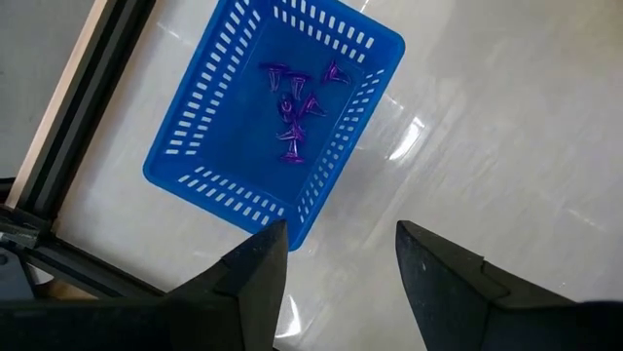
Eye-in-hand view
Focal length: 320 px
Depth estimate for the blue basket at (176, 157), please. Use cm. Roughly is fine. ~22cm.
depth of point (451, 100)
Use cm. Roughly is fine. ~25cm.
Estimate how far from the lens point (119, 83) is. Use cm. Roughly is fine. ~25cm.
